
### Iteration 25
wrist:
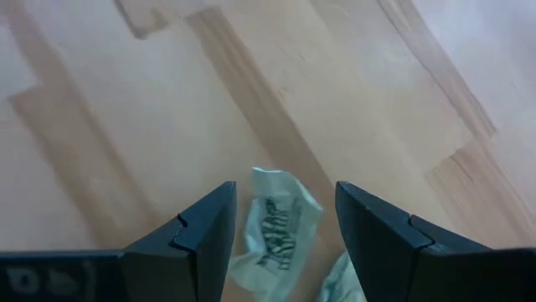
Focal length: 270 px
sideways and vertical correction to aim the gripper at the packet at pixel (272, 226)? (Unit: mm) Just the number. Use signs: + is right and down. [-8, +16]

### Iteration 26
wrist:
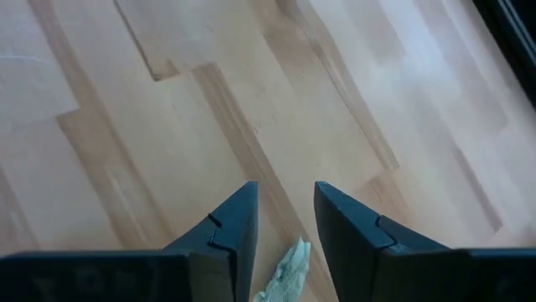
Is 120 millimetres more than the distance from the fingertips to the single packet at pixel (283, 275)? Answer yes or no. Yes

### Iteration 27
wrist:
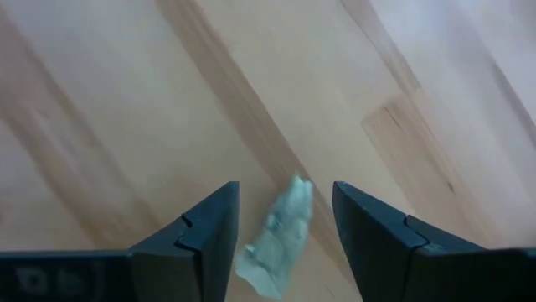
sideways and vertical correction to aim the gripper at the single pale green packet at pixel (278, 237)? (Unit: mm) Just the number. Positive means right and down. [-5, +28]
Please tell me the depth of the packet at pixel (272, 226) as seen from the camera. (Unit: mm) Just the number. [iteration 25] 117

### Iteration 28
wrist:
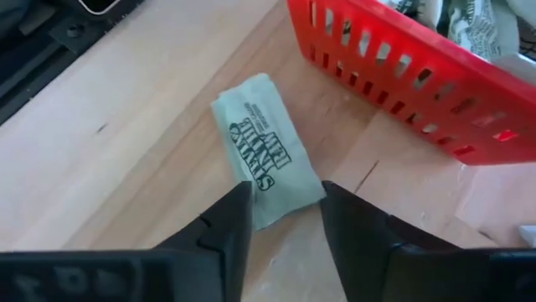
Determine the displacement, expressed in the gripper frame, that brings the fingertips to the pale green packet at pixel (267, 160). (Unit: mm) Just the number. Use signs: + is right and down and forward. [-10, -12, +8]

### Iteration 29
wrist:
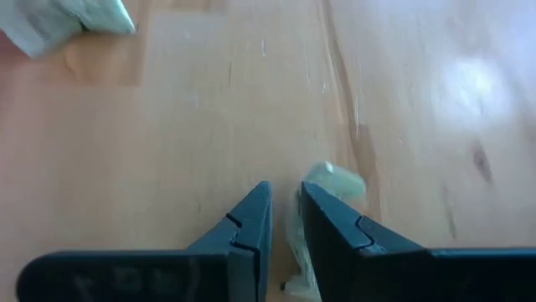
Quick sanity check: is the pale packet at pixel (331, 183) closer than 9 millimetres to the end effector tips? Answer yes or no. No
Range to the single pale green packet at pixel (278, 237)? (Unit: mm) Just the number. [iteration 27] 128
